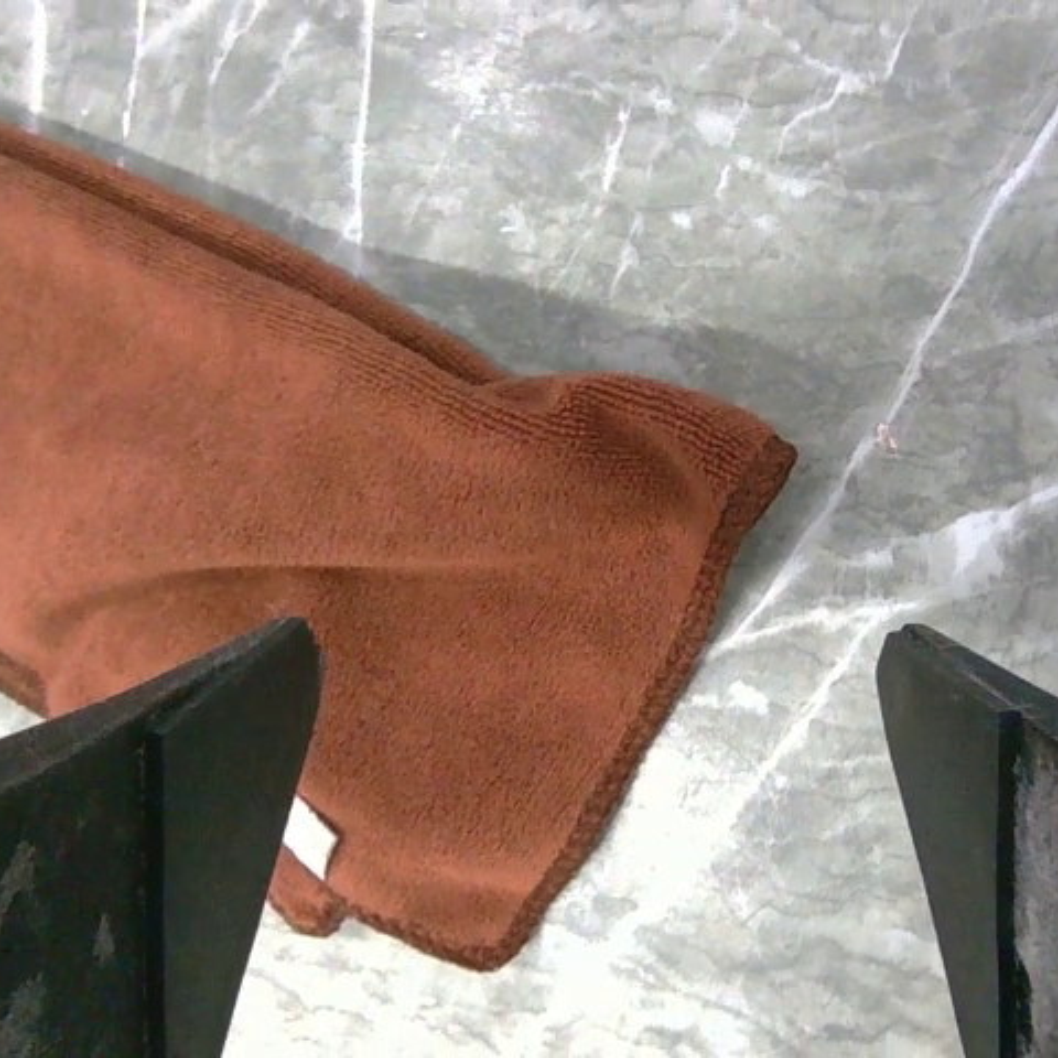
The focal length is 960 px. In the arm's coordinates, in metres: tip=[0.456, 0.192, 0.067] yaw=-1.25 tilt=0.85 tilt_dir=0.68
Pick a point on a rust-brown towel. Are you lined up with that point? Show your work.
Rust-brown towel: at (159, 446)
Where the gripper would land if lowered vertically: (698, 597)
Gap right in the image ~ -0.131 m
Gap up in the image ~ 0.031 m
Image right, in the arm's axes = (cos(yaw), sin(yaw)) = (cos(-1.25), sin(-1.25)) = (0.315, -0.949)
Image up, in the arm's axes = (-sin(yaw), cos(yaw)) = (0.949, 0.315)
Move = gap right * image right + gap up * image up = -0.131 * (0.315, -0.949) + 0.031 * (0.949, 0.315) = (-0.012, 0.134) m
Target = tip + move = (0.456, 0.192) + (-0.012, 0.134) = (0.444, 0.326) m
Distance to move = sqrt((-0.012)**2 + 0.134**2) = 0.135 m
Lined up (within 0.02 m)? 0.135 >= 0.02, so no
